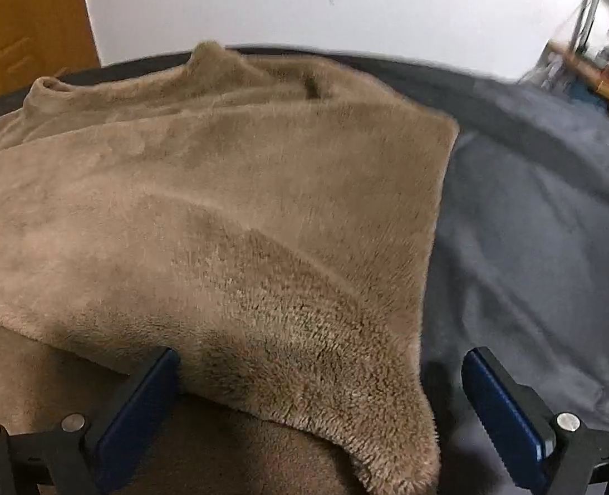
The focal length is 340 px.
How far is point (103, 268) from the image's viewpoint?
0.117 meters

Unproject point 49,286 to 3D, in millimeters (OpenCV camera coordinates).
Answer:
(-103, 16, 110)

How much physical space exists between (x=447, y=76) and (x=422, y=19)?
3.670 feet

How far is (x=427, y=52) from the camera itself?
1191 mm

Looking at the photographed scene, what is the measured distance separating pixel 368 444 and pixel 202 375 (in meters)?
0.054

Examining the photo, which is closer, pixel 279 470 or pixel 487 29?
pixel 279 470

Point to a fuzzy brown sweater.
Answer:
(182, 214)

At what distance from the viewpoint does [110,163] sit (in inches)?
6.12

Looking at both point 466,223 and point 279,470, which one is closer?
point 279,470

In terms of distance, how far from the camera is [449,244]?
15.7 cm

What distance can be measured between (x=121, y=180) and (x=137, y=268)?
5.6 cm

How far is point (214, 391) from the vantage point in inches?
3.80

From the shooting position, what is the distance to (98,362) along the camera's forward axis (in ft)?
0.329

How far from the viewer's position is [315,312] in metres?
0.103

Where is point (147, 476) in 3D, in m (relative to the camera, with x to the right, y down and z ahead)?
(-0.051, 0.072, 0.082)

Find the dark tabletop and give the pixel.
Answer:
(566, 259)

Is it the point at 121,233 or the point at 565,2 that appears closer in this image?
the point at 121,233

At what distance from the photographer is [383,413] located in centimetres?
8.5
